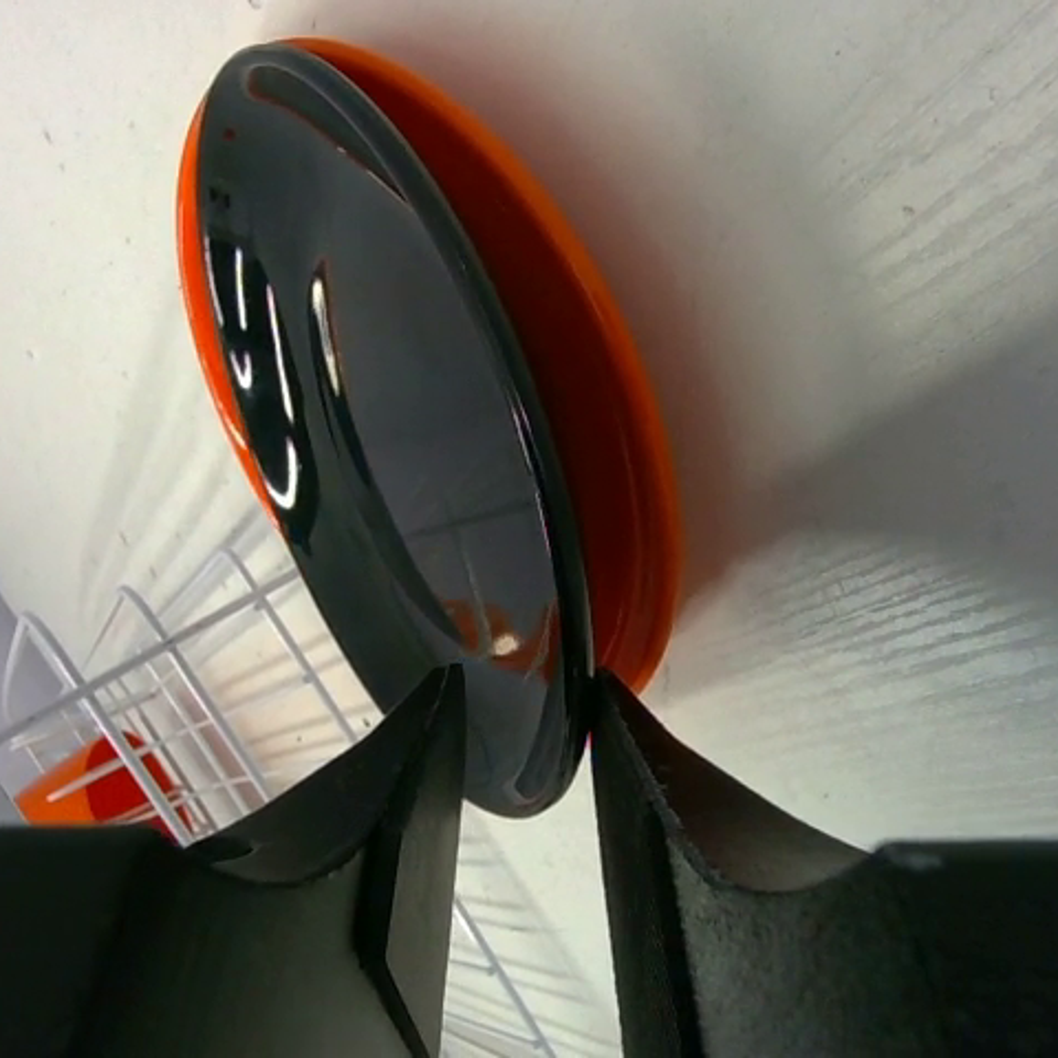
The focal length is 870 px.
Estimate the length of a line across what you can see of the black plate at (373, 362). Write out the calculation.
True size ≈ 14.3 cm
Edge pixels: (259, 46), (533, 812)
Apparent size = sqrt((533 - 259)^2 + (812 - 46)^2) = 814 px
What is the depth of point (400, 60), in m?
0.152
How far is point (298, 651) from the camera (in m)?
0.330
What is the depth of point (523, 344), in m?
0.135
